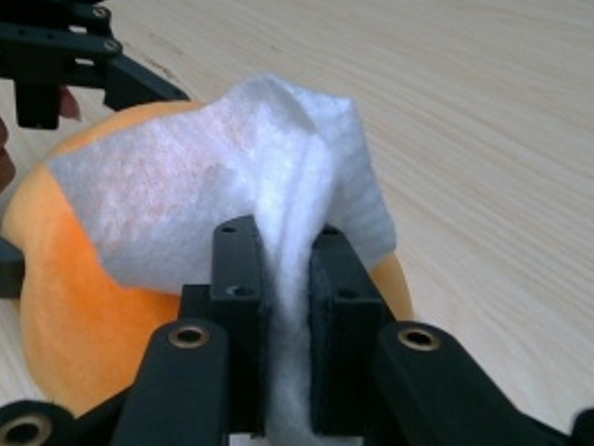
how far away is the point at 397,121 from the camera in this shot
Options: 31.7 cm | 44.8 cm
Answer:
31.7 cm
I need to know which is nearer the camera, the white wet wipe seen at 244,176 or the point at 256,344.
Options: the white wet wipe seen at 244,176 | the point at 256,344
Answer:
the point at 256,344
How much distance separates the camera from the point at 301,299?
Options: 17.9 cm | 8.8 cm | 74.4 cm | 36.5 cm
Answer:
8.8 cm
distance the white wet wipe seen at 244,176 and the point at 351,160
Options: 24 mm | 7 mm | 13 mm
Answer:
24 mm
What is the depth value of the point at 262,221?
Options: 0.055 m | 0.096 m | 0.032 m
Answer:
0.096 m
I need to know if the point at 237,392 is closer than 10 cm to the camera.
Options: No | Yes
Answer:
Yes
